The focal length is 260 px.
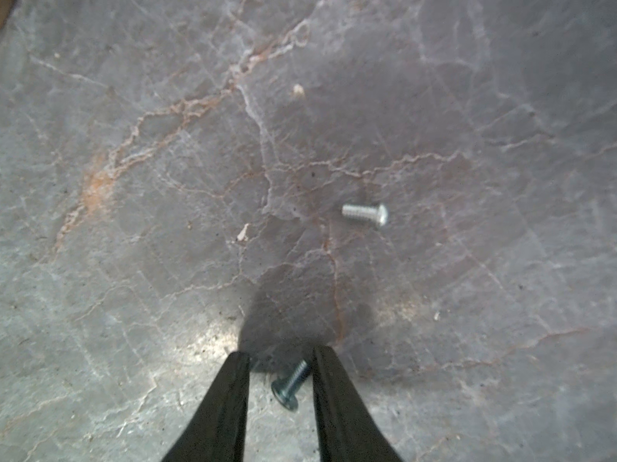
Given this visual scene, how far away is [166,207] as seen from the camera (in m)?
0.089

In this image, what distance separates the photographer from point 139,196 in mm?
88

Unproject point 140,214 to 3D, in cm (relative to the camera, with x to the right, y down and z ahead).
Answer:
(-6.2, -0.6, 8.9)

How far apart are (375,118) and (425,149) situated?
0.019m

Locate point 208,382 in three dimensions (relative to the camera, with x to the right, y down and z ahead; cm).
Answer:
(-4.1, 5.7, 10.3)

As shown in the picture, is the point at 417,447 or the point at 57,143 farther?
the point at 417,447

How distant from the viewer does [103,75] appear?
0.080 m

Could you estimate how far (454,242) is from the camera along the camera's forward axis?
0.307 ft

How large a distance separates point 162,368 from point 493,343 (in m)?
0.125

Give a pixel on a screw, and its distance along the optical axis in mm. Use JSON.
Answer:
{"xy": [290, 384], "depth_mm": 102}

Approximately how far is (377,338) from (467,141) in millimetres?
69

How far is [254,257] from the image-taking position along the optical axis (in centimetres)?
9.3

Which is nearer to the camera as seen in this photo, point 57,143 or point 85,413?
point 57,143

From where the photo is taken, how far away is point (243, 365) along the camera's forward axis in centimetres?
9.5

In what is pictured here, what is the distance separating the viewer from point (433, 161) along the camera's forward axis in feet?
0.290

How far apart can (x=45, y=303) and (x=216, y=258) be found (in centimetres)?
7.5

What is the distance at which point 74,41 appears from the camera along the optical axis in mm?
77
